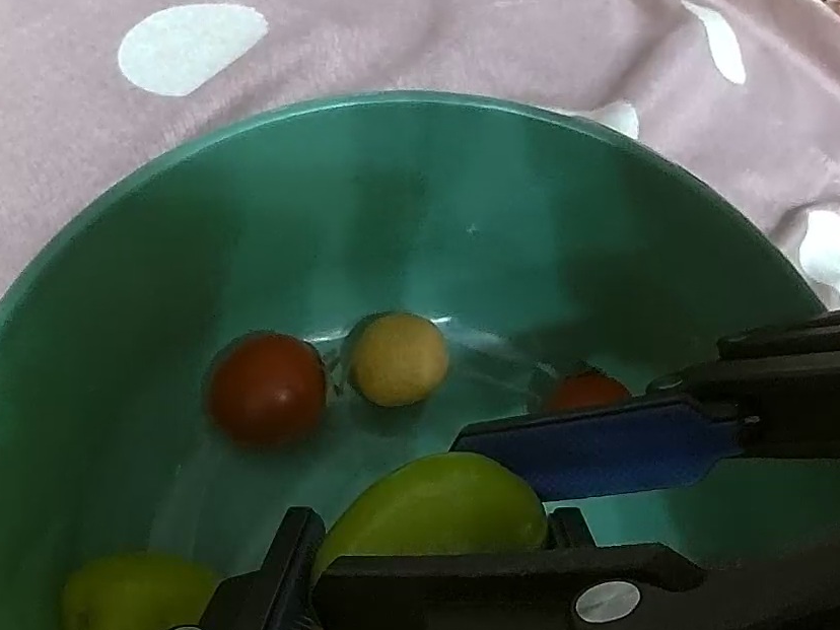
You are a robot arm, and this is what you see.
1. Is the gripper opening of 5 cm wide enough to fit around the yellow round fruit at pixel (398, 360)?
yes
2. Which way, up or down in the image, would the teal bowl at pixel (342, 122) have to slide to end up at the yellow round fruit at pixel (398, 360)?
down
